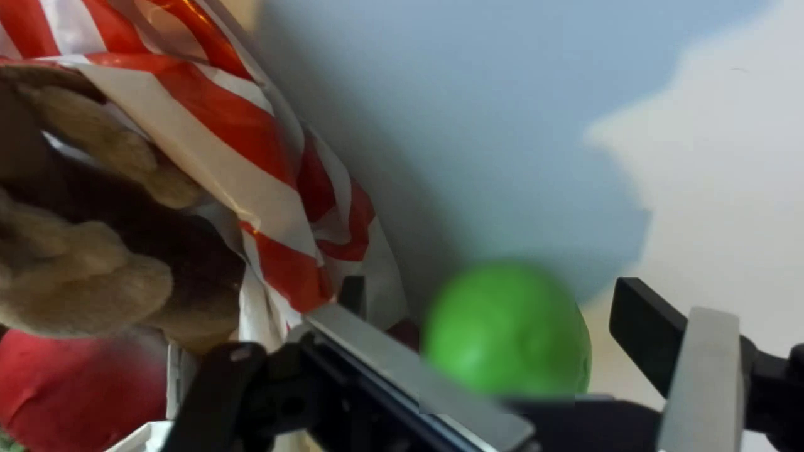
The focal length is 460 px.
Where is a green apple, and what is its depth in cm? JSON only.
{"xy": [509, 333], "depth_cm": 18.5}
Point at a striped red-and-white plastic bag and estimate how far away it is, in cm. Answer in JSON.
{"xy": [213, 113], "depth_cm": 16.0}
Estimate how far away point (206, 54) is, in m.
0.181
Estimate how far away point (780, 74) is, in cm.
19.2
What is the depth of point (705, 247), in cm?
22.8
